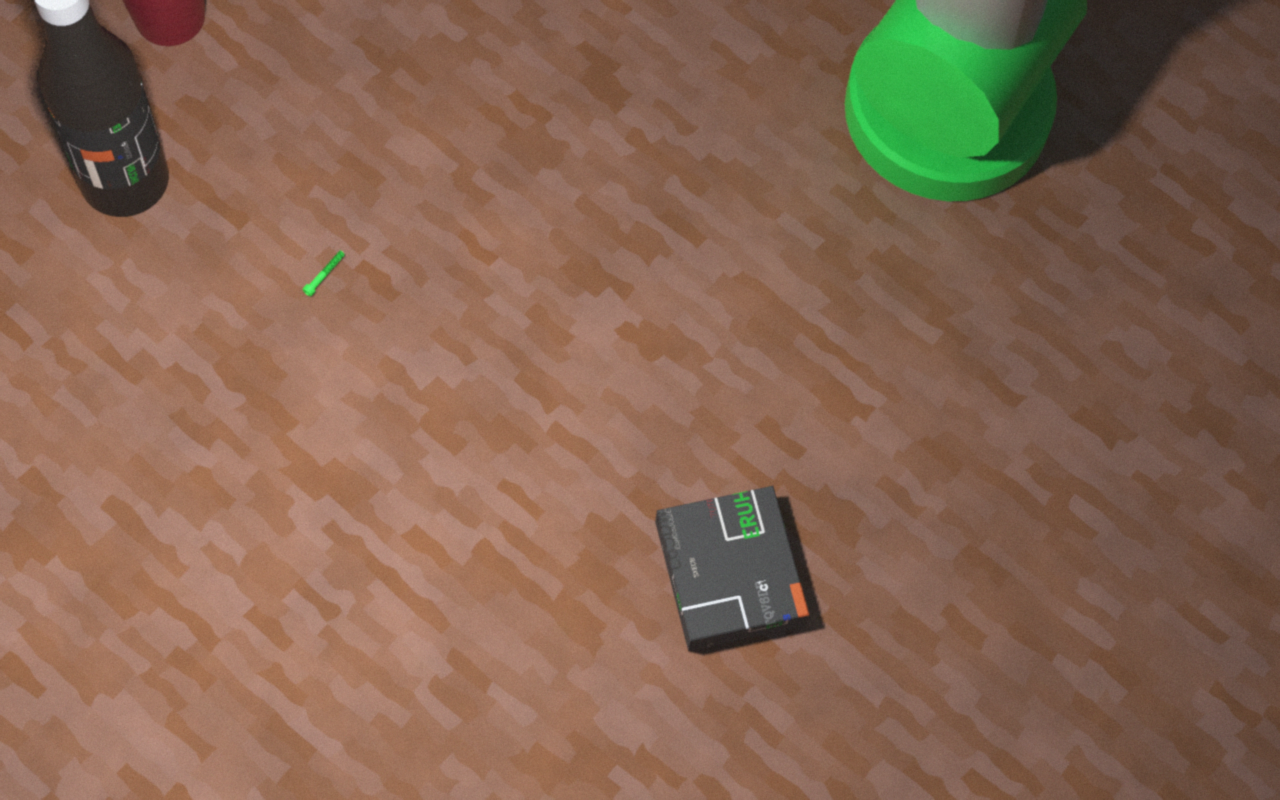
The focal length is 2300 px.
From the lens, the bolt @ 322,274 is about 5 ft away.
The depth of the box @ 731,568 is 5 ft.
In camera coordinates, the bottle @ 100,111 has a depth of 5 ft.
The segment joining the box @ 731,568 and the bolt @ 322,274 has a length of 1 ft.
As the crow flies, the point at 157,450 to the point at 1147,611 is 2 ft.
